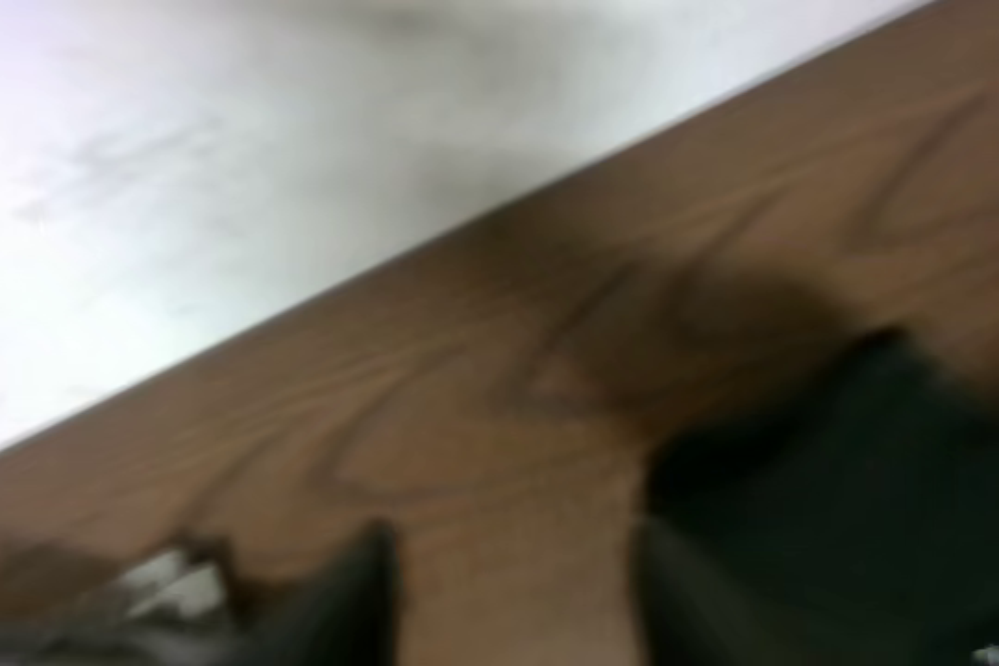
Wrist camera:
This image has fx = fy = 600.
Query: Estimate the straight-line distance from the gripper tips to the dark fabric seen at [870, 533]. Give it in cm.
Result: 23.7
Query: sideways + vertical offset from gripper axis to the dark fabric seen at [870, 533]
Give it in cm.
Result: 15.8 to the right; 12.3 down
